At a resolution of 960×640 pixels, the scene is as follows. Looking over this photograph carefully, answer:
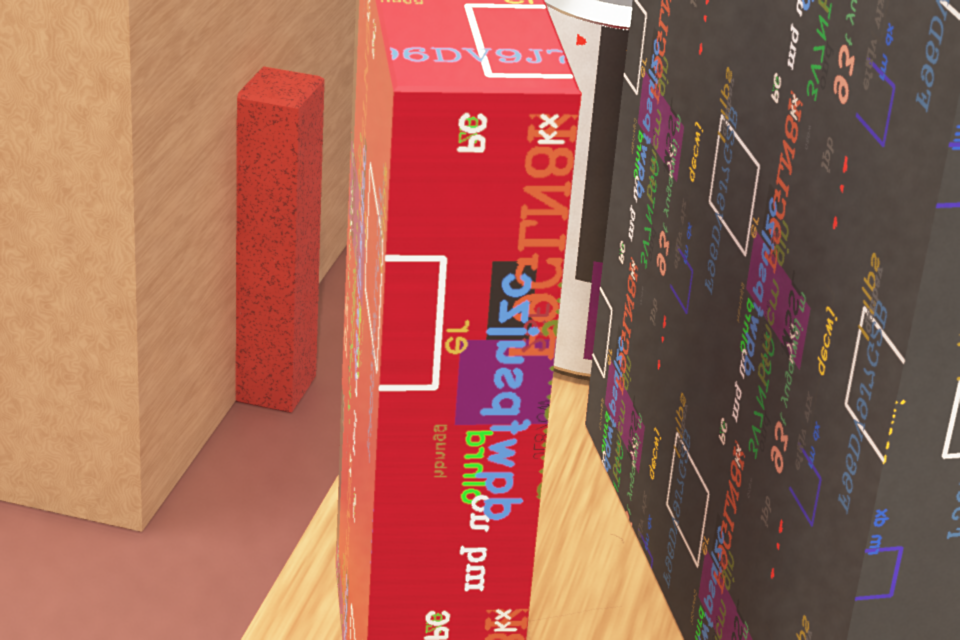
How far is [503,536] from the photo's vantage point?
1.325 feet

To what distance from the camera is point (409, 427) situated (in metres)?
0.39

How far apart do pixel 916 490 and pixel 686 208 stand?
4.82 inches

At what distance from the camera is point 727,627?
46.8 cm

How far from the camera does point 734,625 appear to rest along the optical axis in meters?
0.46

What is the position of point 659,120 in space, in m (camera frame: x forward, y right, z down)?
(0.499, 0.045, -0.050)

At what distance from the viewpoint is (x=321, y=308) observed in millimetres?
2160

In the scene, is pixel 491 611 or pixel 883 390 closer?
pixel 883 390

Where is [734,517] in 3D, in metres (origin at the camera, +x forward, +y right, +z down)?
(0.459, 0.059, 0.046)

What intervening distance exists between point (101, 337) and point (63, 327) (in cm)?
3.5

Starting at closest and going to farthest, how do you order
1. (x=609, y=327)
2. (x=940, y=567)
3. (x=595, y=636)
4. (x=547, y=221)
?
(x=547, y=221) → (x=940, y=567) → (x=595, y=636) → (x=609, y=327)

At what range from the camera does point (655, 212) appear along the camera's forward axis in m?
0.51

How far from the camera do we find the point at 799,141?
1.338 feet

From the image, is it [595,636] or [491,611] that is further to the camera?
[595,636]

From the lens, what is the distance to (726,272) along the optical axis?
456mm

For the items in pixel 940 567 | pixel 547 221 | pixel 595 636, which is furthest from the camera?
pixel 595 636

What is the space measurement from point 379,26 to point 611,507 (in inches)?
8.28

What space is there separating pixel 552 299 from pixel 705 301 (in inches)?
4.06

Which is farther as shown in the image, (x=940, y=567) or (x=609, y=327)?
(x=609, y=327)

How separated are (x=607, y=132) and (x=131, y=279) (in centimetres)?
114.5

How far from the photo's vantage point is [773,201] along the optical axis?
0.42 m

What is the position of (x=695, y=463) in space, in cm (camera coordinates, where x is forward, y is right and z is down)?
(48.5, 5.3, 3.5)

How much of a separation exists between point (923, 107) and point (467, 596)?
139mm
